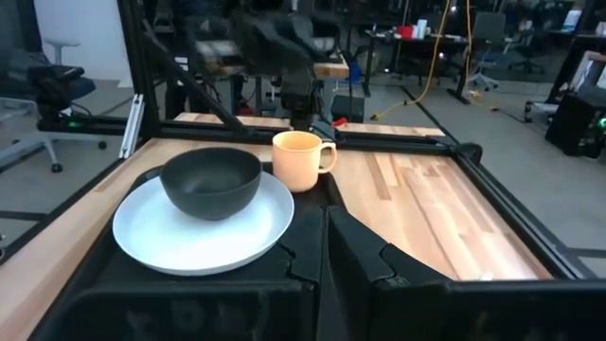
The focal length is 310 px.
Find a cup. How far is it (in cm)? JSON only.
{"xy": [298, 162], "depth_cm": 52.2}
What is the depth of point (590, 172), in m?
2.50
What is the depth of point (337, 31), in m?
0.38
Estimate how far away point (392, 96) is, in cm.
411.8
